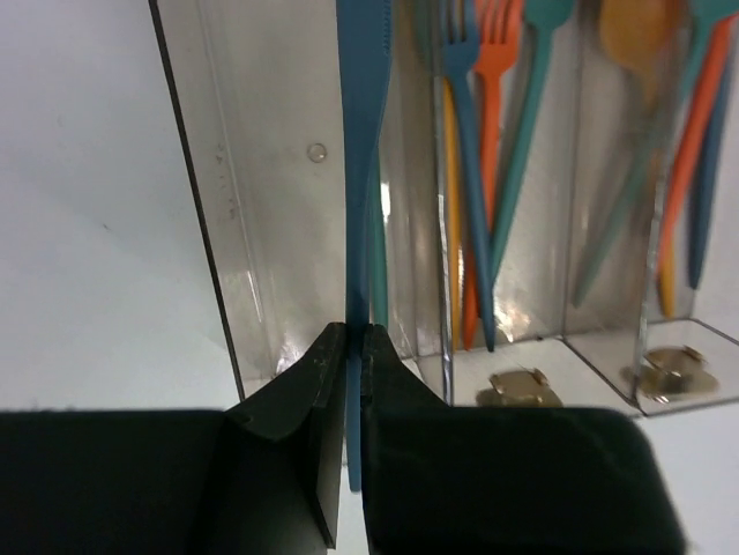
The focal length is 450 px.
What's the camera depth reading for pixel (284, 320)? 222mm
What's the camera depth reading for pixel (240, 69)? 182mm
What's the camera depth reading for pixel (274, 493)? 55mm
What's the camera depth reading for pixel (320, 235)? 209mm
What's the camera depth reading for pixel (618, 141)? 206mm
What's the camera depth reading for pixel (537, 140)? 203mm
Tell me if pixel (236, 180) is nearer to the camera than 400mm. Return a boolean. True
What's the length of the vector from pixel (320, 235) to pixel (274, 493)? 161mm
